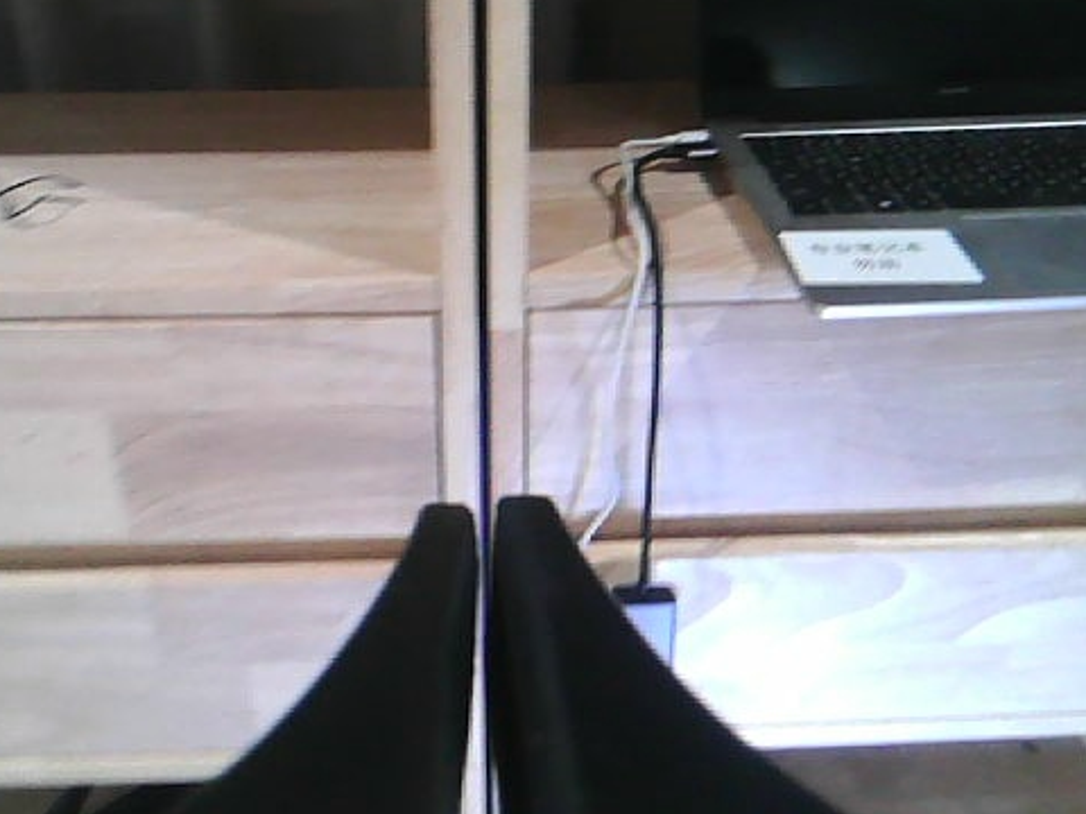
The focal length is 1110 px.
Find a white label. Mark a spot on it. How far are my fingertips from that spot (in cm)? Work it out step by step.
Where the fingertips would meet: pixel (488, 578), depth ~ 12.0 cm
White label: pixel (831, 256), depth ~ 52.0 cm
Ahead = object depth - fingertip depth = 52.0 - 12.0 = 40.0 cm
Right of the fingertips ~ 16.1 cm
Down from the fingertips ~ -5.1 cm
Distance = sqrt(ahead**2 + right**2 + down**2) = sqrt(40.0**2 + 16.1**2 + (-5.1)**2) = 43.4 cm
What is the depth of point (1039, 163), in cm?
61.1
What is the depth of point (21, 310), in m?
0.534
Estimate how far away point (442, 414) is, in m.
0.565
